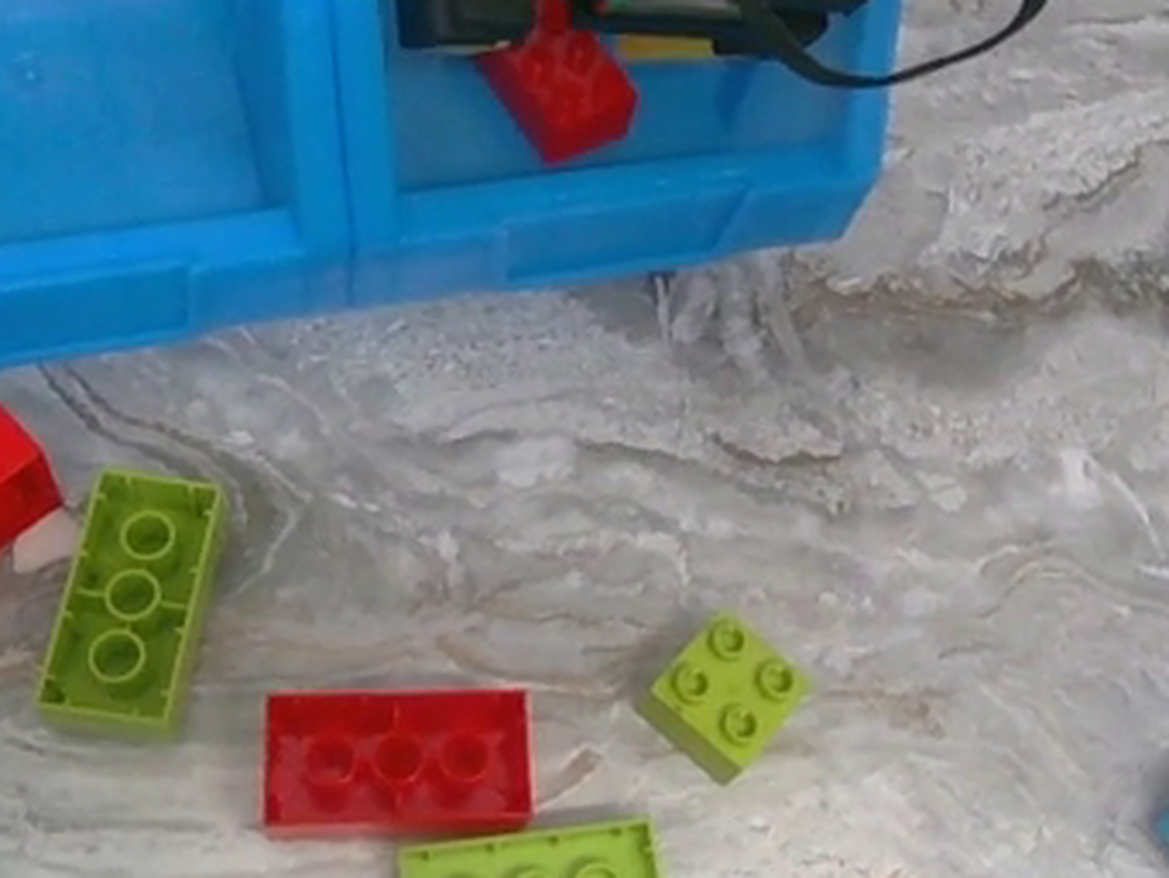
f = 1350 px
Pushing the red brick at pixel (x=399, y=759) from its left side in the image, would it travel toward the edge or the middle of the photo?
the middle
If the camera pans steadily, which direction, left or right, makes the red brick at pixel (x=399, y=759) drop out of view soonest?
right
